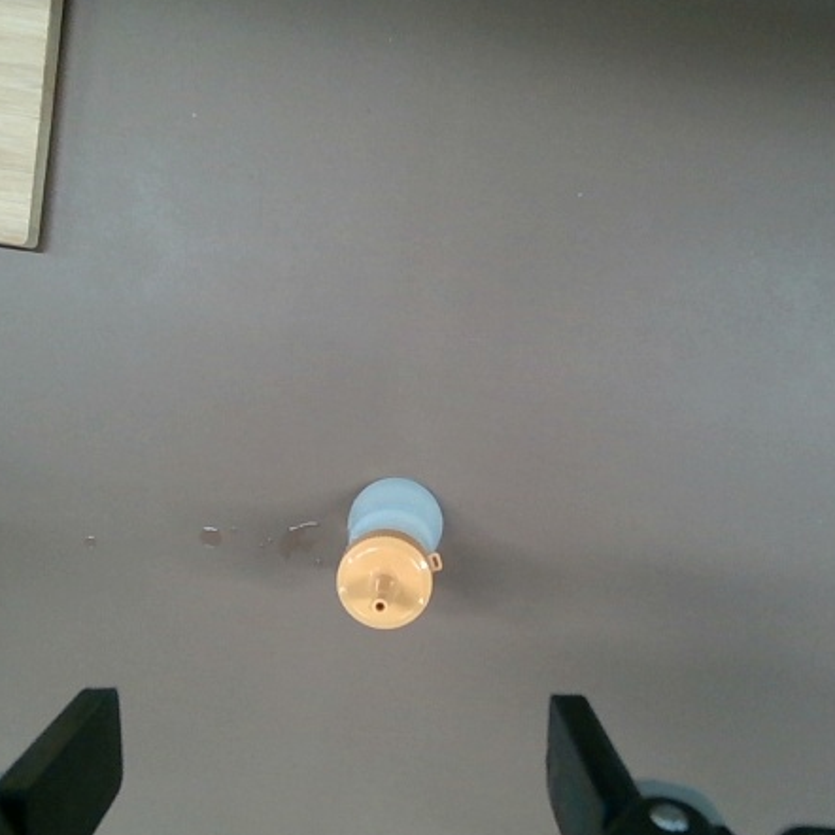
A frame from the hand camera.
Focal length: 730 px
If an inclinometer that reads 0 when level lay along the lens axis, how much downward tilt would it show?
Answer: 86 degrees.
